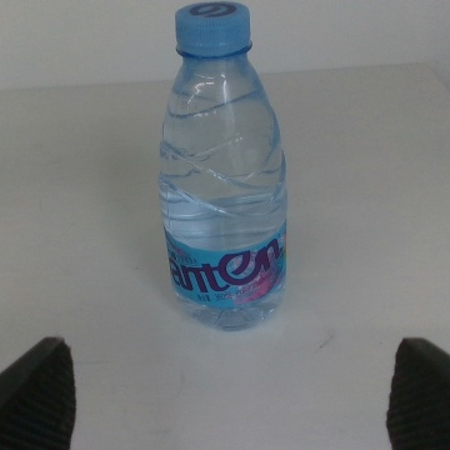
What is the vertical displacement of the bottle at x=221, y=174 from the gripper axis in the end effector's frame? 0.1 inches up.
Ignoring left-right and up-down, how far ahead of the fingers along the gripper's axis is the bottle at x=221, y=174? That'd be 5.9 inches.
